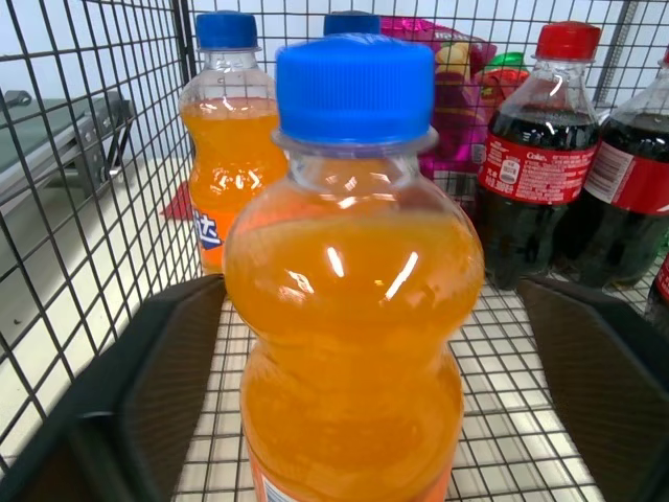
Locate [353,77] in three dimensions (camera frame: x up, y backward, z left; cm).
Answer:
(2.8, -6.5, -0.3)

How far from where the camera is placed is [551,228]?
10.24 inches

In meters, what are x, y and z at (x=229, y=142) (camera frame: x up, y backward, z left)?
(0.057, -0.212, 0.054)

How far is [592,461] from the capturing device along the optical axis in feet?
0.235

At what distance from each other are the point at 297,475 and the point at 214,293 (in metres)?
0.050

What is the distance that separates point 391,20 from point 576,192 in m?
0.223

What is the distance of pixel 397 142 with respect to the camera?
0.239 feet

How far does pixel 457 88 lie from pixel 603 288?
0.195 meters

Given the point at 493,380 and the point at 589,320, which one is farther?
the point at 493,380

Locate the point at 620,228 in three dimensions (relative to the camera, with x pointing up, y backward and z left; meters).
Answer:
(0.016, -0.263, -0.185)

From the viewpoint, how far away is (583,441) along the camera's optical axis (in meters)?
0.073

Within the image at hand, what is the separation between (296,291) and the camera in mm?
76

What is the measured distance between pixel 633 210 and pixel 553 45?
0.113 meters

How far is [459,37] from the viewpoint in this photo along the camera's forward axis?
35.4cm

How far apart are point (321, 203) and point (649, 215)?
261 millimetres

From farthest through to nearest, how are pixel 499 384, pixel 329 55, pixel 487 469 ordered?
pixel 499 384
pixel 487 469
pixel 329 55

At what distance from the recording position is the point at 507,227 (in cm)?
26.4

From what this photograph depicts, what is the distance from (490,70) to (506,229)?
17.2 centimetres

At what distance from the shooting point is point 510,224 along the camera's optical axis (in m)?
0.262

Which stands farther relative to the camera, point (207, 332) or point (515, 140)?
point (515, 140)

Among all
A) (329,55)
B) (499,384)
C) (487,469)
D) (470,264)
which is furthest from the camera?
(499,384)

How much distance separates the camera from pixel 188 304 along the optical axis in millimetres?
79

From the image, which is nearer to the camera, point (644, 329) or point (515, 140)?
point (644, 329)
